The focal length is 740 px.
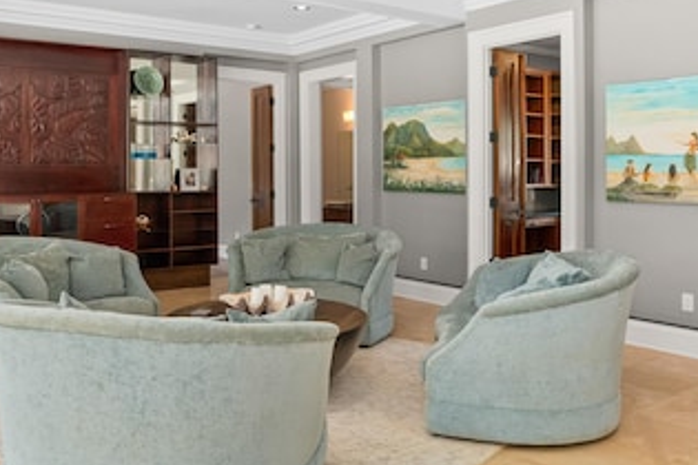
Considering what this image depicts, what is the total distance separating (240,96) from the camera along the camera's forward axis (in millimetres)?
9888

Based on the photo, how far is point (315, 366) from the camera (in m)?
2.62

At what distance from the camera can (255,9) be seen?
22.1ft

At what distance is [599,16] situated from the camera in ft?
17.5

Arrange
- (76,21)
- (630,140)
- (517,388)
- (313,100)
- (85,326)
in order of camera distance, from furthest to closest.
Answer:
(313,100) > (76,21) > (630,140) > (517,388) > (85,326)

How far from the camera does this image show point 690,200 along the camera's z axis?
195 inches

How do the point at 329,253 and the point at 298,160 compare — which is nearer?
the point at 329,253

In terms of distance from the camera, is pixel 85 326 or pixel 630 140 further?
pixel 630 140

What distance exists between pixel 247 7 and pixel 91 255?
290cm

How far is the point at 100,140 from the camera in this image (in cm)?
728

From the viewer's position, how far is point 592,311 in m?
3.31

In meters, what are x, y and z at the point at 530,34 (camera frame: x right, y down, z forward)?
(1.44, -1.58, 5.75)

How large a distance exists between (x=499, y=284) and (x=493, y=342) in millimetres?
1044

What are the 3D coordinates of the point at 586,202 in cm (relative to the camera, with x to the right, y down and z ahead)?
(174, -23, 546)

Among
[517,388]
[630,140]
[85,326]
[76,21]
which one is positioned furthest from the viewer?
[76,21]

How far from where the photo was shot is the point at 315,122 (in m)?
8.39

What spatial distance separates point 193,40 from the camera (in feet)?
24.3

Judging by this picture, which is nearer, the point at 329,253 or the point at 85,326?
the point at 85,326

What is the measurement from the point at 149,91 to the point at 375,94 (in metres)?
2.34

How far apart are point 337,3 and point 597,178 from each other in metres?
2.36

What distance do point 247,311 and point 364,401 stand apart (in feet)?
2.65

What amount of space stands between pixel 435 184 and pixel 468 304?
2.54m

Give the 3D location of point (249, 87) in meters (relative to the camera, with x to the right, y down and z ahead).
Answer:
(-1.36, -1.98, 9.87)
